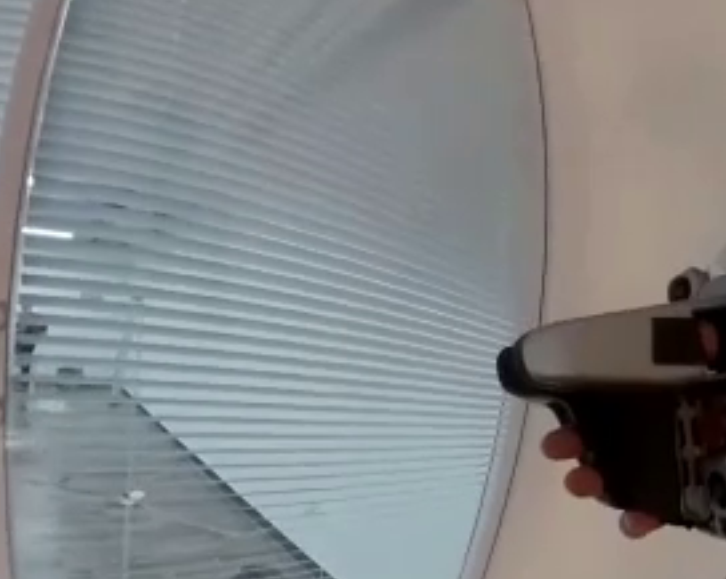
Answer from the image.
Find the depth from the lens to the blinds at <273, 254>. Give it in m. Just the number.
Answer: 0.591
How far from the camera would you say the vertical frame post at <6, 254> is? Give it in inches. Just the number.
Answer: 13.2
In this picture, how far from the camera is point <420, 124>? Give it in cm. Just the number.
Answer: 82.3
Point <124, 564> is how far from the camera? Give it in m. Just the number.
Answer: 0.394
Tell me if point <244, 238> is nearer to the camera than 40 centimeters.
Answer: no
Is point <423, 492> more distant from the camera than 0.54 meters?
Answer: yes
